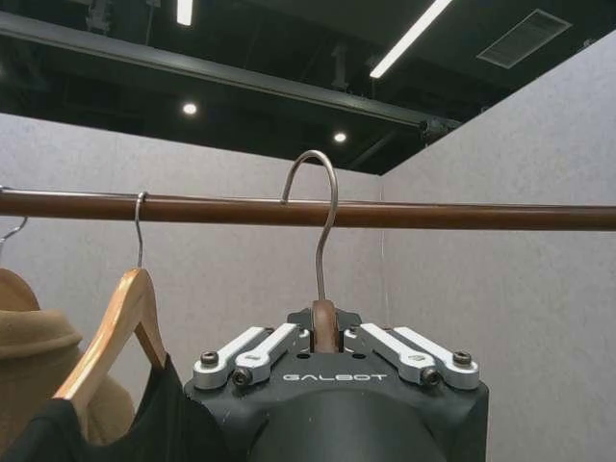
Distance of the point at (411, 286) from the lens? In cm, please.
About 204.1 cm from the camera.
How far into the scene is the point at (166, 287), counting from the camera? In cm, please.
It's roughly 184.2 cm from the lens.
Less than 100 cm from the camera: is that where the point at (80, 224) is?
No
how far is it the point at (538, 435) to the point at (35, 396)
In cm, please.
Around 152.2 cm.
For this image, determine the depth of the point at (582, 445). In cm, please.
The point at (582, 445) sits about 115.4 cm away.
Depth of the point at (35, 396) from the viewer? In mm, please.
Somewhere near 316 mm.
